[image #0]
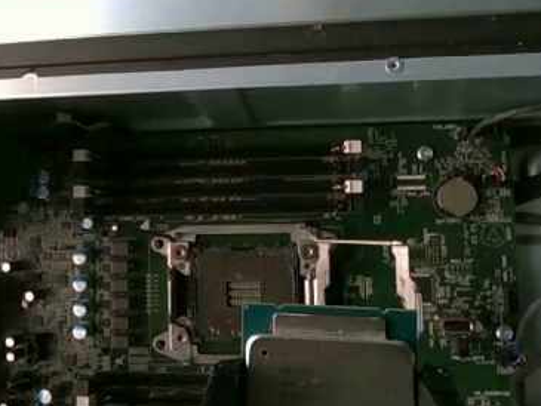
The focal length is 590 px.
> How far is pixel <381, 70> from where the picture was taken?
6.9 inches
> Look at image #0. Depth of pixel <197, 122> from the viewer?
12.1 inches
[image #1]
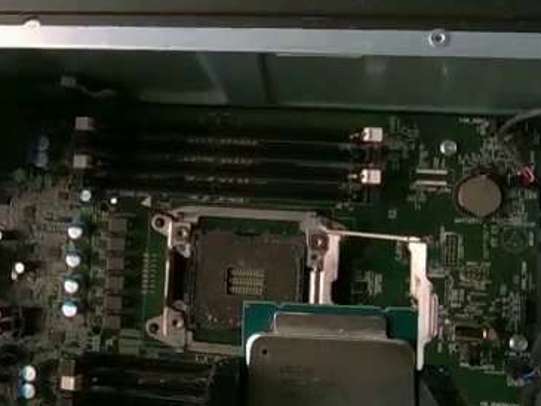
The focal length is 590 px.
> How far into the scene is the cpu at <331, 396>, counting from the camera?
6.1 inches
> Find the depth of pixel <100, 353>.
12.1 inches
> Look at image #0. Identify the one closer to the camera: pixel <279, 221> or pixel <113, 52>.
Pixel <113, 52>
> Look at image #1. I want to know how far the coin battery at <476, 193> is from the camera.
11.7 inches
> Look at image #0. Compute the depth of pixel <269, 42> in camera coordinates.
6.9 inches
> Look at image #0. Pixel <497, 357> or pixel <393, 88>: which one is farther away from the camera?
Pixel <497, 357>
